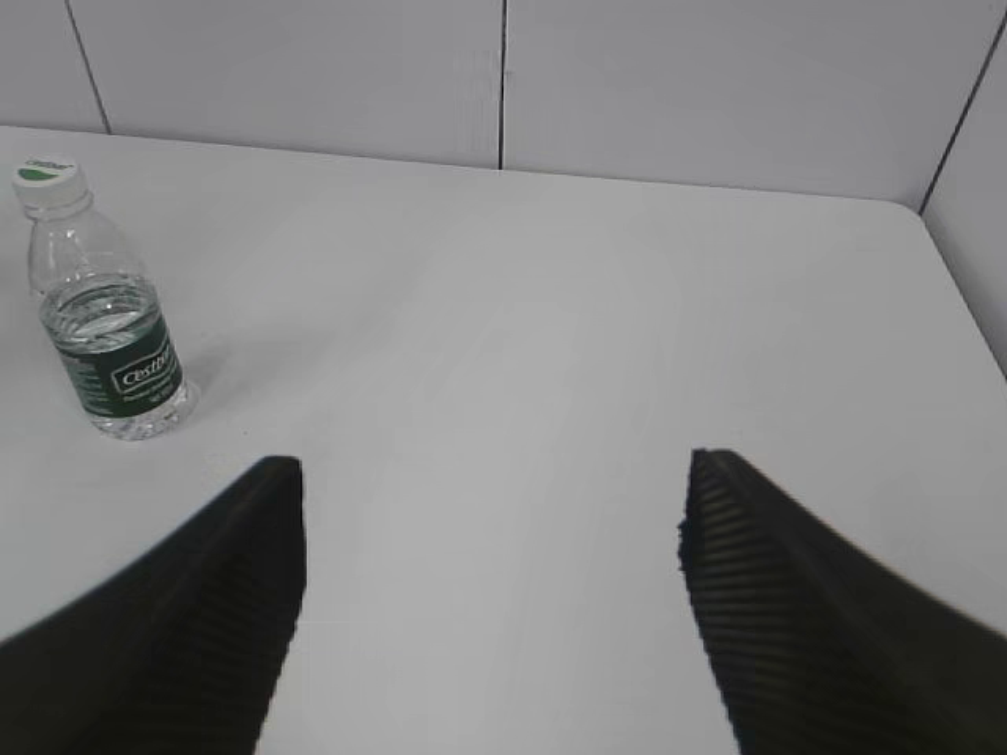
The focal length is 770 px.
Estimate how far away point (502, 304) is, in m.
0.603
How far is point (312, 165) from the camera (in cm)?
75.5
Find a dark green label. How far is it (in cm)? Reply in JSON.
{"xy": [131, 376], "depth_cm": 44.5}
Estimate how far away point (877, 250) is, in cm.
68.7
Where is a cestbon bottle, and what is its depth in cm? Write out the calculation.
Pixel: (109, 307)
Edge pixels: (25, 162), (161, 433)
Size in the image = √((161 − 25)² + (433 − 162)²) = 303 px
Physical size ≈ 17.4 cm
Depth = focal length × physical size / size in the image = 770 × 17.4 / 303 = 44.2 cm
